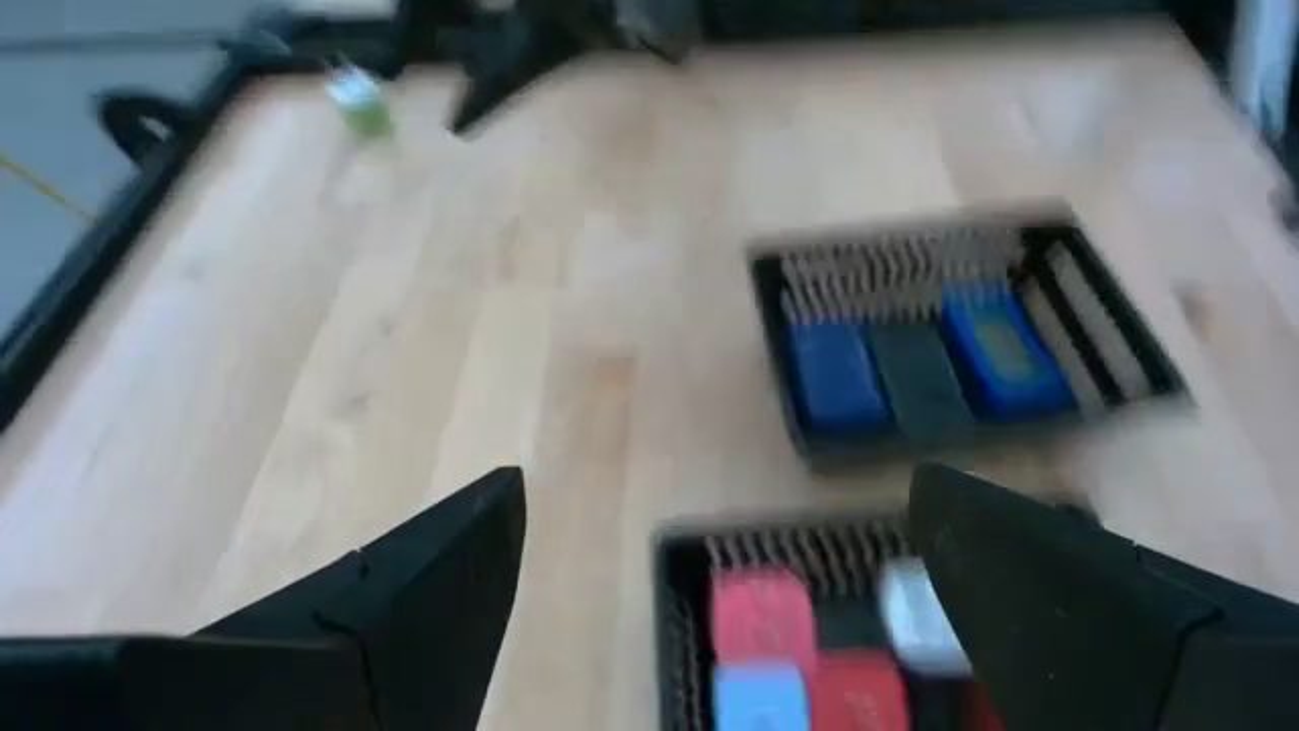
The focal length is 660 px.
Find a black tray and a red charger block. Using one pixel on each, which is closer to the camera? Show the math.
Black tray: at (1125, 372), depth ≈ 27.3 cm
Red charger block: at (764, 620), depth ≈ 22.9 cm
Depths: 22.9 < 27.3
Closer: red charger block
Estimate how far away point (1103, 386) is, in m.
0.28
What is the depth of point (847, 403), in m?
0.30
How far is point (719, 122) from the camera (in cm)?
45.3
